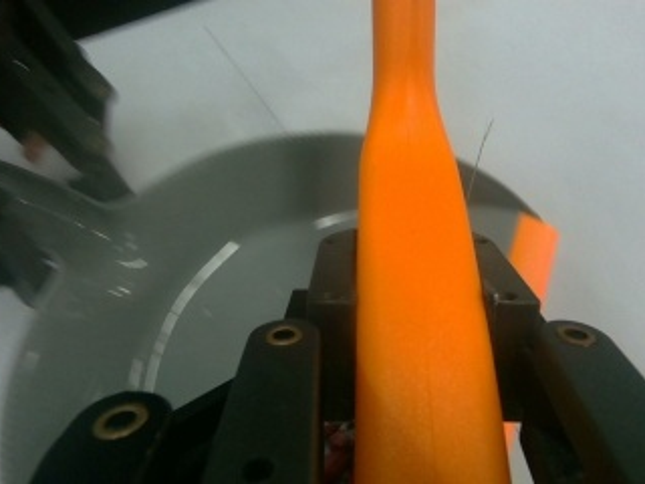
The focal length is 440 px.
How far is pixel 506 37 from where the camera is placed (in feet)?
0.858

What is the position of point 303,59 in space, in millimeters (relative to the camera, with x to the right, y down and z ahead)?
(-12, -119, 287)

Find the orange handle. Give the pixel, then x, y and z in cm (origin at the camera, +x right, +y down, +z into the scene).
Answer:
(422, 202), at (2.1, -0.8, 8.9)

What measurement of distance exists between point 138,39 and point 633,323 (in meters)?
0.364

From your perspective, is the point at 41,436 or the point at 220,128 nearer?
the point at 41,436

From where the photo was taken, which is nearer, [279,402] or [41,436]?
[279,402]

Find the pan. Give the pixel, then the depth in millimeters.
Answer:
[188, 303], 189 millimeters

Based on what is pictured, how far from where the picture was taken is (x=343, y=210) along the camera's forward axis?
7.99 inches

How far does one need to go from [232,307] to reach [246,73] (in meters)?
0.173

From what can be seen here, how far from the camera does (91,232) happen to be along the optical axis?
193mm

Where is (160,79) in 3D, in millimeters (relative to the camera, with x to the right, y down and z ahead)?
(-107, -109, 303)

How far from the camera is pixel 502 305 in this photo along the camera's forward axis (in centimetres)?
7.4

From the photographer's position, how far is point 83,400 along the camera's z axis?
6.76 inches

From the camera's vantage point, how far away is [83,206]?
7.56 inches

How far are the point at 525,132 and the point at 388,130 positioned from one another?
13.9 cm

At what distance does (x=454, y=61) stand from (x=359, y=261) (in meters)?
0.216

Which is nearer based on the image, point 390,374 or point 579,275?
point 390,374

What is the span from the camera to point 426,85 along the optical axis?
0.109 meters

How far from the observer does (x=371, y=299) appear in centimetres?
7.9
